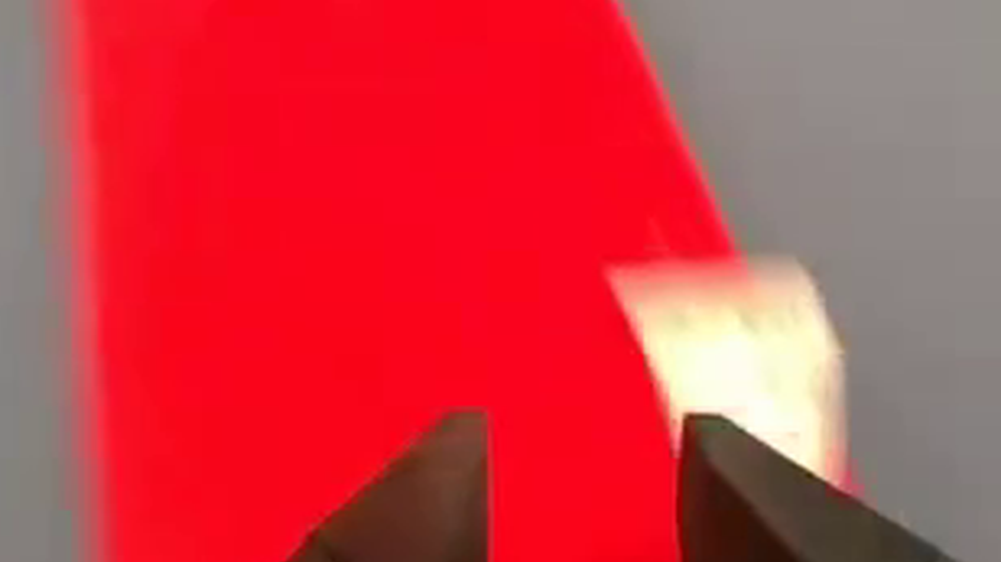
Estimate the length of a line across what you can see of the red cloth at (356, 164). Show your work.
True size ≈ 12.2 cm
Endpoints: (79, 192), (674, 132)
Size in pixels = sqrt((674 - 79)^2 + (192 - 132)^2) = 598 px
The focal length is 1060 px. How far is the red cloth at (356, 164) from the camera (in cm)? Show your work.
Distance = focal length * true size / size in pixels = 1060 * 12.2 / 598 = 21.6 cm
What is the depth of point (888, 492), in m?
0.18
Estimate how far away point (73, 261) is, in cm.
20.8
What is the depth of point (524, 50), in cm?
22.3
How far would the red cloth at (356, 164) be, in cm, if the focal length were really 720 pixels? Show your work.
Distance = focal length * true size / size in pixels = 720 * 12.2 / 598 = 14.7 cm
